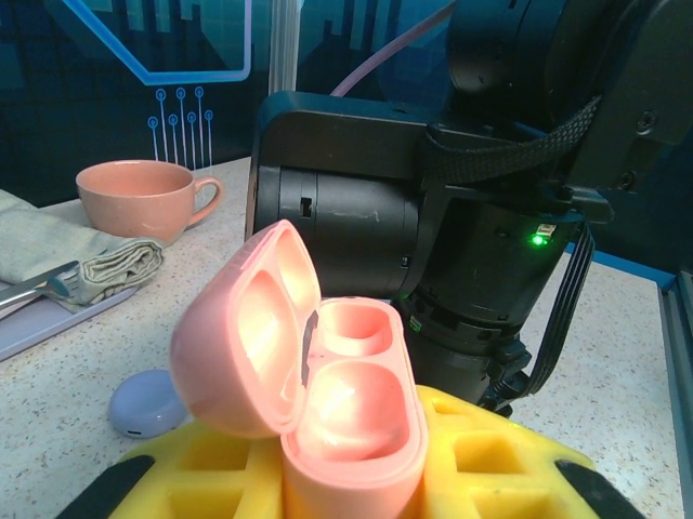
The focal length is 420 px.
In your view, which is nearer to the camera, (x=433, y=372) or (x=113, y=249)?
(x=433, y=372)

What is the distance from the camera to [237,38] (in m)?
0.719

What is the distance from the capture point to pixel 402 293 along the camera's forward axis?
0.484 feet

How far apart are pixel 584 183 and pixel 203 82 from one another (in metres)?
0.699

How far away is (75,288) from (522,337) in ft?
1.371

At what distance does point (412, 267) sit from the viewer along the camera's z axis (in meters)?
0.140

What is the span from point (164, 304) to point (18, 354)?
4.46 inches

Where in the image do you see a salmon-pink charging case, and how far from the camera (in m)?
(358, 400), 0.070 m

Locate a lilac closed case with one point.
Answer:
(145, 402)

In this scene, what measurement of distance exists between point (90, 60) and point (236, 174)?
0.857 feet

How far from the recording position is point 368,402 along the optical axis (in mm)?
70

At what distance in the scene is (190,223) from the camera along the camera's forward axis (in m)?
0.501

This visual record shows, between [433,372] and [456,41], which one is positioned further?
[433,372]

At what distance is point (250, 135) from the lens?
2.718 feet

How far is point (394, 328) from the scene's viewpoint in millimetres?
91

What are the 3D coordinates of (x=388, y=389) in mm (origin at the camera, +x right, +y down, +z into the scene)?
(7, 22, 71)

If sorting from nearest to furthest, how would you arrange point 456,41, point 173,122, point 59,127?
1. point 456,41
2. point 59,127
3. point 173,122

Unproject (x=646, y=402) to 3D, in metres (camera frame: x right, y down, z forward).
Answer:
(0.256, 0.123, 0.355)

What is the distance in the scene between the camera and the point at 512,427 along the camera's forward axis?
69mm
